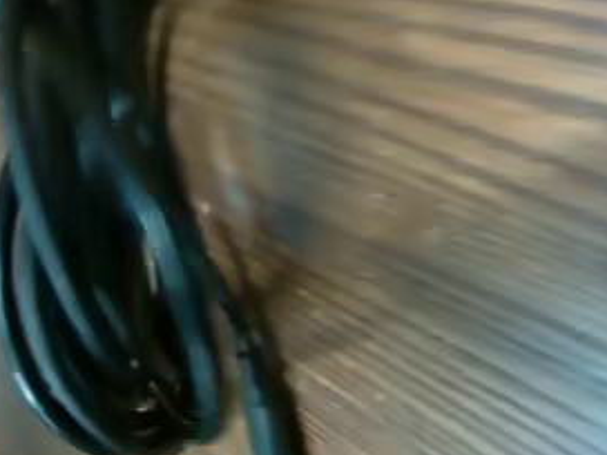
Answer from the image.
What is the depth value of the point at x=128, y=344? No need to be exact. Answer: Approximately 7 inches
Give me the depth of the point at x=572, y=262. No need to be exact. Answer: Approximately 4 inches
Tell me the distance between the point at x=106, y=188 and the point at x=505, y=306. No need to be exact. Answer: Approximately 4 inches
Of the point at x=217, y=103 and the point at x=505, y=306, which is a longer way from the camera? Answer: The point at x=217, y=103
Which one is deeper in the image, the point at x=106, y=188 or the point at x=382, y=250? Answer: The point at x=106, y=188
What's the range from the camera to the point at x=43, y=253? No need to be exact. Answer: Approximately 6 inches
